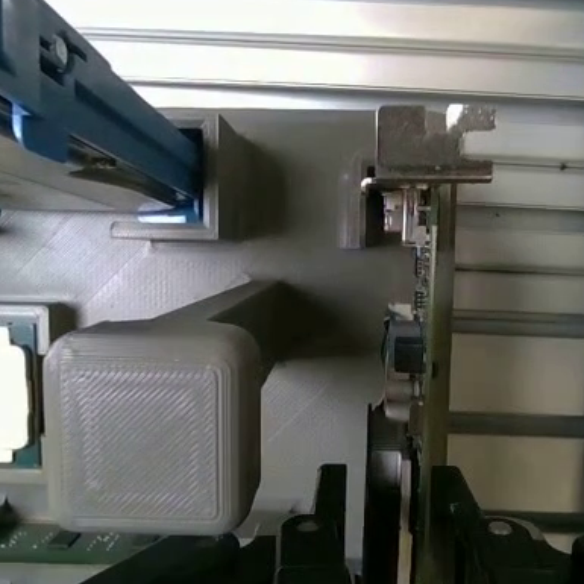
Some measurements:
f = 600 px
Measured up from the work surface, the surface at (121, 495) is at 142 mm.
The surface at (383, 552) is 76 mm above the work surface.
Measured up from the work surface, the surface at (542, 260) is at 0 mm.
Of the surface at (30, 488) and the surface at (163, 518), the surface at (30, 488) is lower.
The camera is 222 mm above the work surface.
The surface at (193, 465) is 143 mm above the work surface.
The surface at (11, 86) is 142 mm above the work surface.
